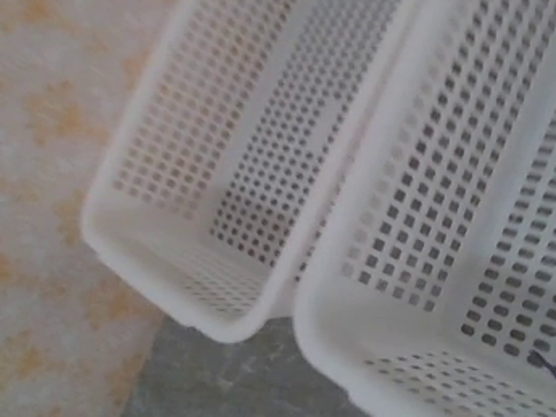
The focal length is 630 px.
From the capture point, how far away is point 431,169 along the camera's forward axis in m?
0.372

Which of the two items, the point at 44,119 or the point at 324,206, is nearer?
the point at 324,206

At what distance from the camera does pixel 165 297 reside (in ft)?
1.424

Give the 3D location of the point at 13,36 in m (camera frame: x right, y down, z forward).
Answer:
(-0.207, -0.136, 0.512)

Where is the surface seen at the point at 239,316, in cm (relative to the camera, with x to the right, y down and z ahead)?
(-2.4, 6.8, 40.1)

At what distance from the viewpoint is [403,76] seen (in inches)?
13.92

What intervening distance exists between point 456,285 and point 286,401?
16.3 cm

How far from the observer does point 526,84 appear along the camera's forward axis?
39.7 centimetres

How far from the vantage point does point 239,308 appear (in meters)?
0.425

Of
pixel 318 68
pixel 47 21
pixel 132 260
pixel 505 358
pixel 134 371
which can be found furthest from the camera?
pixel 134 371

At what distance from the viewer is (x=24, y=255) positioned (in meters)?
0.559

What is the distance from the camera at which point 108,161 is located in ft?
1.823

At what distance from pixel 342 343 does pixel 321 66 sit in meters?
0.302

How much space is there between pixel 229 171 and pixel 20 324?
230 millimetres

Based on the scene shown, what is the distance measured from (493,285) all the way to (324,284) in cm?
11.1

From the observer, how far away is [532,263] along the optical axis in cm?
36.6

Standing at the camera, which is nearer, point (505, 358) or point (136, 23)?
point (505, 358)

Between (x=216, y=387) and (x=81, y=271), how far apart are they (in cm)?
17.4

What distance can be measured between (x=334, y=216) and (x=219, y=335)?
10.5 centimetres

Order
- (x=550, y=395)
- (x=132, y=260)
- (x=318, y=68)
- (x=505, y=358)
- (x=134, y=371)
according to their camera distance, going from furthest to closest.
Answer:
(x=134, y=371) > (x=318, y=68) > (x=132, y=260) > (x=505, y=358) > (x=550, y=395)

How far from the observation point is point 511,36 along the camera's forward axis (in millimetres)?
385

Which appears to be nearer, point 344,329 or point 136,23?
point 344,329

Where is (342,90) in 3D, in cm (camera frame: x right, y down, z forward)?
(5.5, -9.9, 53.2)
